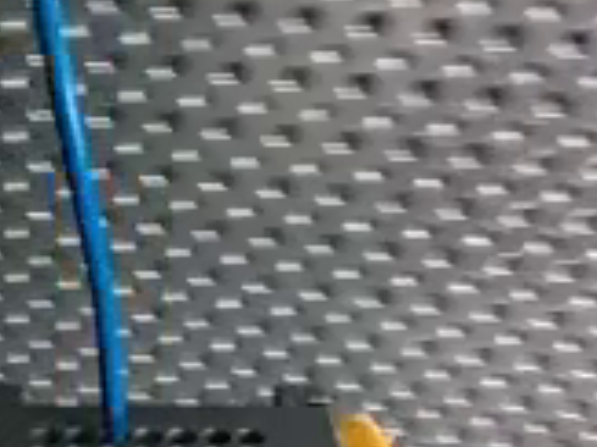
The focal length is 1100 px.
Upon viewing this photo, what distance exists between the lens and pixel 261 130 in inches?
14.42

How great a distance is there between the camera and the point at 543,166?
37.2 centimetres

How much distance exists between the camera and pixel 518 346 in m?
0.409

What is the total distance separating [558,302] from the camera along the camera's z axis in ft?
1.308

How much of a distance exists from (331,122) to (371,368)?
0.340 feet

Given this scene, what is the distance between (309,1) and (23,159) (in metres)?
0.112

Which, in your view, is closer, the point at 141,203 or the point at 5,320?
the point at 141,203

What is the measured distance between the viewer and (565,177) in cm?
37.3

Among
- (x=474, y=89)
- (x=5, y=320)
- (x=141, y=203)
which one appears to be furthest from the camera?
(x=5, y=320)

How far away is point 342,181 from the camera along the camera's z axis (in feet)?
1.234

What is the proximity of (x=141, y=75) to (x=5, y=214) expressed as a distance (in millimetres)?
76

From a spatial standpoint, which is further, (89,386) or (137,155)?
(89,386)

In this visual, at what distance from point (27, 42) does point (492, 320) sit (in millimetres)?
189

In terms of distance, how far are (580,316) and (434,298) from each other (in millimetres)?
50

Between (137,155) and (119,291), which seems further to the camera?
(119,291)

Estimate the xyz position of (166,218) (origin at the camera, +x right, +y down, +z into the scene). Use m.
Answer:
(-0.046, -0.002, 0.390)

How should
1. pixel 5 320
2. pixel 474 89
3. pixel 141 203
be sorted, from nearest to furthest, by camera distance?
1. pixel 474 89
2. pixel 141 203
3. pixel 5 320

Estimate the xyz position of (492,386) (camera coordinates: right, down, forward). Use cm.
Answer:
(7.1, 6.1, 42.1)

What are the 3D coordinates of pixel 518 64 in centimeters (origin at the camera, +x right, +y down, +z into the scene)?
(6.5, -4.8, 35.2)

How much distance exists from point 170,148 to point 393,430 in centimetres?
14.8

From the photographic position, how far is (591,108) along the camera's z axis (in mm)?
359

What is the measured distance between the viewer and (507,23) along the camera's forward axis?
1.135ft

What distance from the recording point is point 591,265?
1.279 feet
